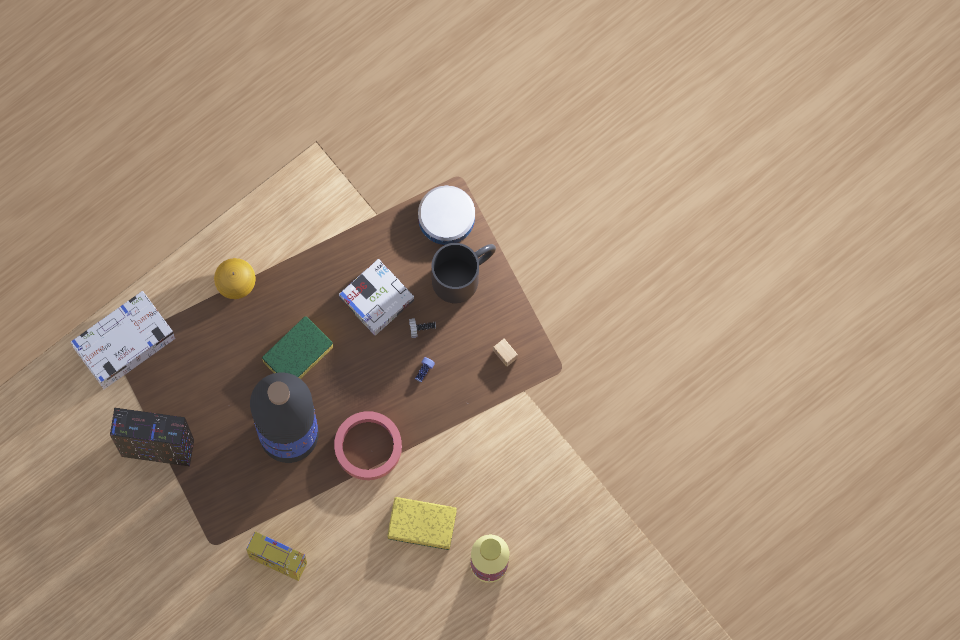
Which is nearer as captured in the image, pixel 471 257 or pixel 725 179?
pixel 471 257

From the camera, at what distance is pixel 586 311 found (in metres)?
5.437

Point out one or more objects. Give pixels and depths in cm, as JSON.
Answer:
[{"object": "block", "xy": [505, 352], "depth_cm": 476.2}, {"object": "sponge", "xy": [422, 523], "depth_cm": 470.7}]

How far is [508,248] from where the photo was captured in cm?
546.0

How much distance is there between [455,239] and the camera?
479.6 cm

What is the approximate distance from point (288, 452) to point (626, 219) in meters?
1.030

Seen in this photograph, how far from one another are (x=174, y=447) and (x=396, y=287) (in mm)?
427

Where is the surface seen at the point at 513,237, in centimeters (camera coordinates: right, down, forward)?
(5.7, -14.0, 546.4)

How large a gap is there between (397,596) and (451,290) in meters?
0.455

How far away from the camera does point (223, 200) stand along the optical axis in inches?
215.44

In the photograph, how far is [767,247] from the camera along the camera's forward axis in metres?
5.465

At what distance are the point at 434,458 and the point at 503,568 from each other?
0.222 m

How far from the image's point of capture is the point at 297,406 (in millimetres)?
4498

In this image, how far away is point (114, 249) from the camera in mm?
5451

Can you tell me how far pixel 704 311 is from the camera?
5440mm

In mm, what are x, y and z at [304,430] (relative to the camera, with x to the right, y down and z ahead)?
(-249, 157, 4569)
